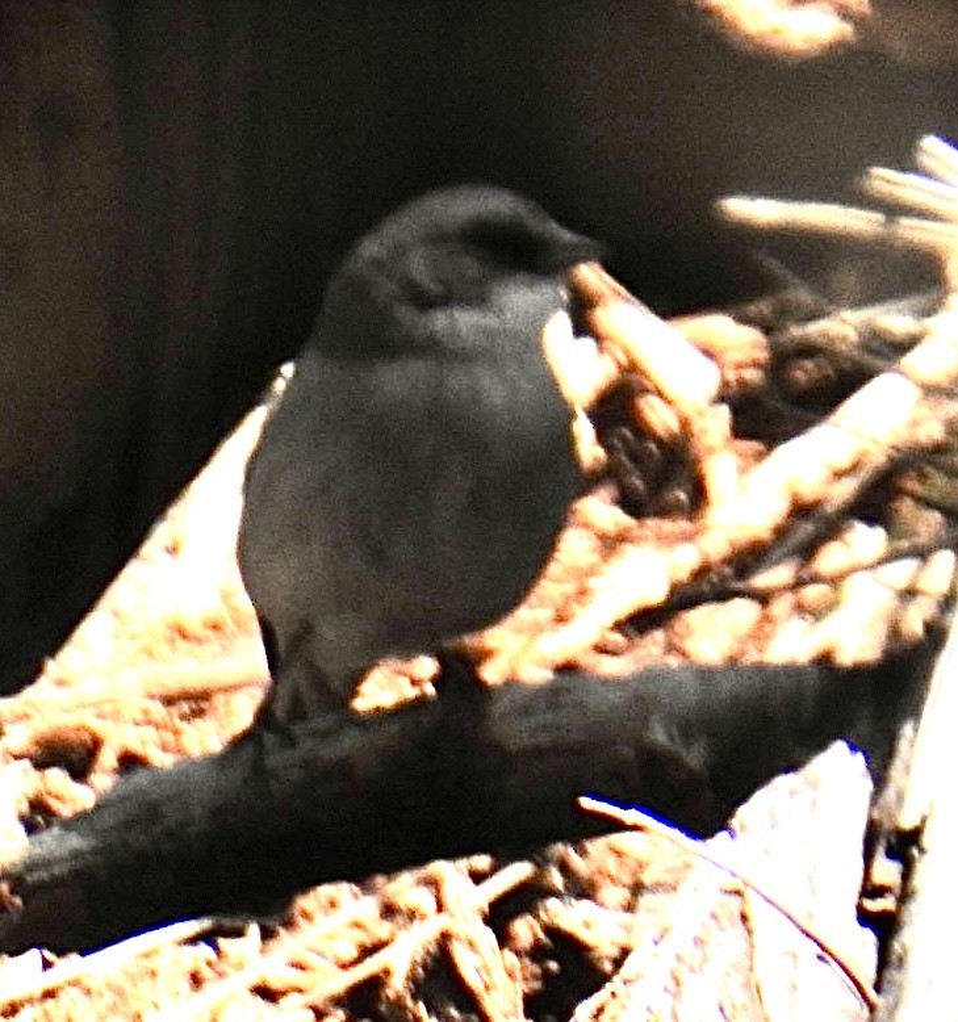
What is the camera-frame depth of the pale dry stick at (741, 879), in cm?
280.7
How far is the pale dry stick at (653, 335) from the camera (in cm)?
302.2
